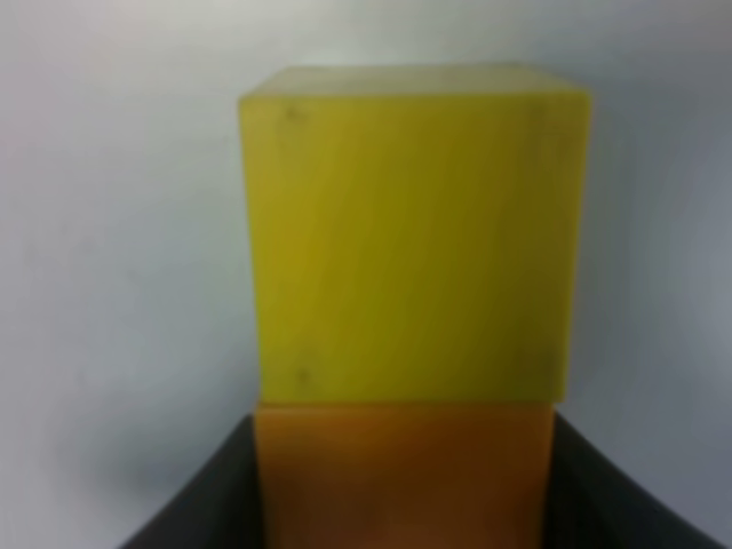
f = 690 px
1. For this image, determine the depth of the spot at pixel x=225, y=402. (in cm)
13.9
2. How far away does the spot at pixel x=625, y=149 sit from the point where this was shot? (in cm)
12.2
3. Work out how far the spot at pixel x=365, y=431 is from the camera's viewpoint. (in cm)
10.5
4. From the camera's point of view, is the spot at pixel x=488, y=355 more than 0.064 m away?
Yes.
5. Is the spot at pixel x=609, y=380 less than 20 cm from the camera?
Yes.
